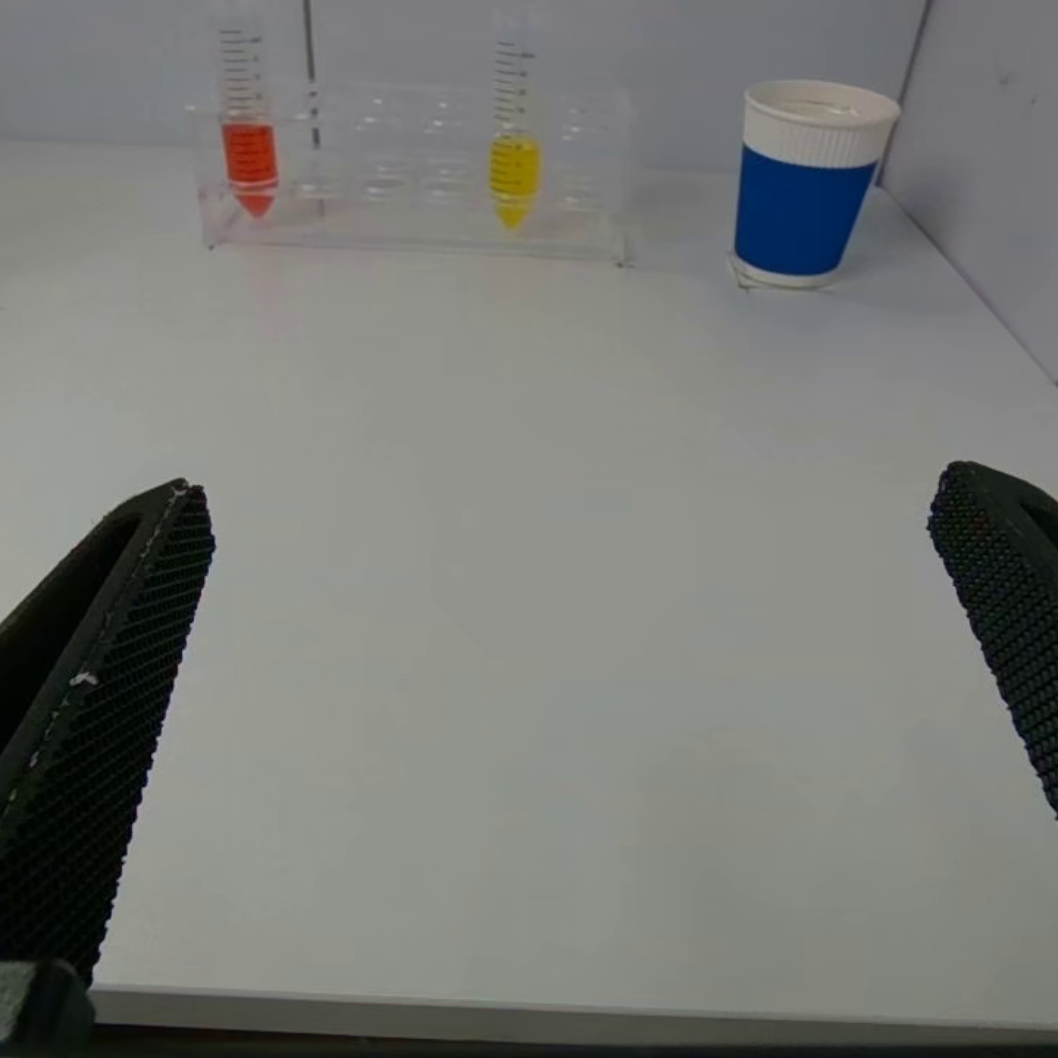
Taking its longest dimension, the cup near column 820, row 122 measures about 0.108m.
